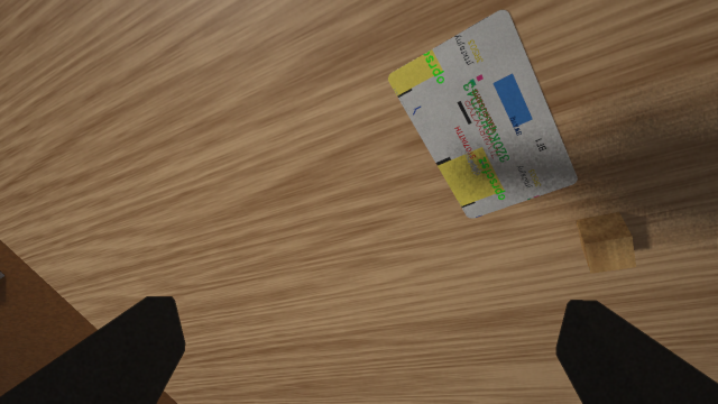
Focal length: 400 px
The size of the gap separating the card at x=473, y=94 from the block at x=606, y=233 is 21mm.
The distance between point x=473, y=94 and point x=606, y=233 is 88mm.
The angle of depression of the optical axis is 53 deg.
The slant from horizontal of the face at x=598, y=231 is 90 deg.
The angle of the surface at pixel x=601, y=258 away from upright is 90 deg.
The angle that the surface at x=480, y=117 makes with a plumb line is 90 deg.
